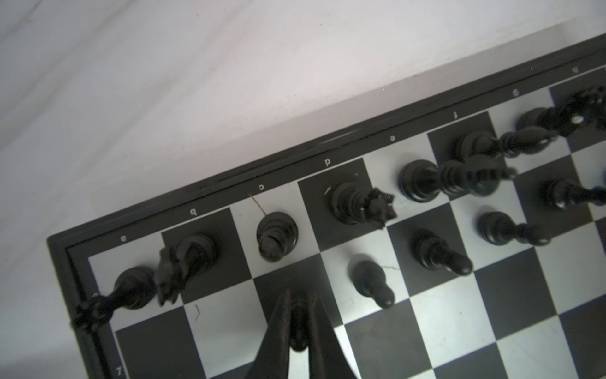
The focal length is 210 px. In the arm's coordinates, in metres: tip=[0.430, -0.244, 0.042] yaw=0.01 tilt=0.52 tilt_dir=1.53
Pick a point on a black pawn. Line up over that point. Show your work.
Black pawn: pixel (298, 325)
Going straight down, the gripper lands at: (298, 307)
Gap right in the picture ~ 0.000 m
Gap up in the picture ~ -0.003 m
Picture right, in the arm's axes = (cos(yaw), sin(yaw)) = (cos(0.01), sin(0.01)) = (1.000, 0.010)
Picture up, in the arm's axes = (-sin(yaw), cos(yaw)) = (-0.010, 1.000)
Move = gap right * picture right + gap up * picture up = 0.000 * (1.000, 0.010) + (-0.003) * (-0.010, 1.000) = (0.000, -0.003) m
Target = tip + move = (0.430, -0.244) + (0.000, -0.003) = (0.430, -0.247) m
Distance to move = sqrt(0.000**2 + (-0.003)**2) = 0.003 m
Lined up before the move (within 0.02 m)? 0.003 < 0.02, so yes
